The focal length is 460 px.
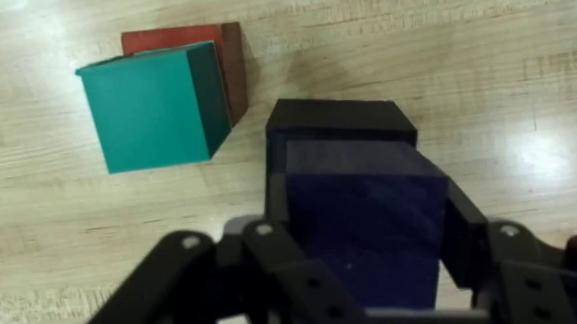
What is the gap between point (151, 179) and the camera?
0.29 metres

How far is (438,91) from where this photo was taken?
0.26m

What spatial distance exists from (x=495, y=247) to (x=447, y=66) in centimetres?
16.0

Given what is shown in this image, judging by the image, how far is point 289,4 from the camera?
0.25 metres

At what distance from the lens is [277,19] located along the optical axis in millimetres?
254

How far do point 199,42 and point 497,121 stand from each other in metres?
0.17

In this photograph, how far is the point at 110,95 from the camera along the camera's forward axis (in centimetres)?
17.5

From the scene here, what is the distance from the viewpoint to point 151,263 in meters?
0.11

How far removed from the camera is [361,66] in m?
0.26

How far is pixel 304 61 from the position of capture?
261 millimetres

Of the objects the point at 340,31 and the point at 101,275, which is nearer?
the point at 340,31

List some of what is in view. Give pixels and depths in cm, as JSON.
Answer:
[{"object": "red cube", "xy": [174, 38], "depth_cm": 21.2}, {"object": "green cube", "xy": [149, 115], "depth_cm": 17.7}, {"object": "larger black cube", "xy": [342, 115], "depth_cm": 22.3}, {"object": "dark blue cube", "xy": [364, 235], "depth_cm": 14.9}]

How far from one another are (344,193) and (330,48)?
5.20 inches

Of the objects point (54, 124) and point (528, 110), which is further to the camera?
point (54, 124)

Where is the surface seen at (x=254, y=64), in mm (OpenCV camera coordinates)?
(-20, -56, 263)

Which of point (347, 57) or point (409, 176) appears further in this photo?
point (347, 57)

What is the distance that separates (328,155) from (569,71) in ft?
0.54

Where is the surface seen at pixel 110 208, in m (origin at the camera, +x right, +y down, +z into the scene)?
(-0.117, 0.030, 0.301)
